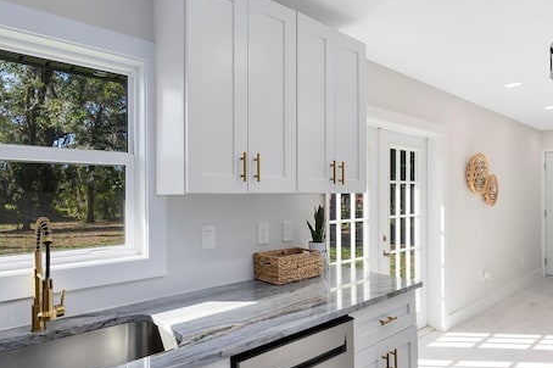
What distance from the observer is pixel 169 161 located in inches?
63.7

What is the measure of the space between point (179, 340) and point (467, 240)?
3.78m

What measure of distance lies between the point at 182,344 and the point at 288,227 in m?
1.22

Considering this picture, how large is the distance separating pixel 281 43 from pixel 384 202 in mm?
2022

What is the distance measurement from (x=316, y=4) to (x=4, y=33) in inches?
58.2

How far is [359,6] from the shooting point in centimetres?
217

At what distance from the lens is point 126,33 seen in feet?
5.52

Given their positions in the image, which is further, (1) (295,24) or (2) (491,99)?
(2) (491,99)

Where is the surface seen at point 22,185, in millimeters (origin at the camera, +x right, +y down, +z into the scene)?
(-998, 8, 1462)

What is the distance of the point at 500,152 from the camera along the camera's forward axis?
16.5 ft

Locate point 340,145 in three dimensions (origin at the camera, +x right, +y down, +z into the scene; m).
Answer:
(0.34, -0.21, 2.16)

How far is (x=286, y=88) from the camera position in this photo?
1874 mm

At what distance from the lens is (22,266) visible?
143 centimetres

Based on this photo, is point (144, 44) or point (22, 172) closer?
point (22, 172)

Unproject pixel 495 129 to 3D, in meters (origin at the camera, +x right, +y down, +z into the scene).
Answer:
(2.64, -0.65, 4.92)

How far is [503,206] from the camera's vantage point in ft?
16.7

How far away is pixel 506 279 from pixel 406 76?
10.8 feet

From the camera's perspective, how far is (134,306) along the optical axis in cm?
161

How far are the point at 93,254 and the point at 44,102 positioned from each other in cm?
66

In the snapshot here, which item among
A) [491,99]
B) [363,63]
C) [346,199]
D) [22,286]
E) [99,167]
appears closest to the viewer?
[22,286]

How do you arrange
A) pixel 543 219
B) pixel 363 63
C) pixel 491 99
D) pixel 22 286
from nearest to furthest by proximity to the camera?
1. pixel 22 286
2. pixel 363 63
3. pixel 491 99
4. pixel 543 219

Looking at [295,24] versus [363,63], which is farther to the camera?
[363,63]

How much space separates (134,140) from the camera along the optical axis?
5.74 ft
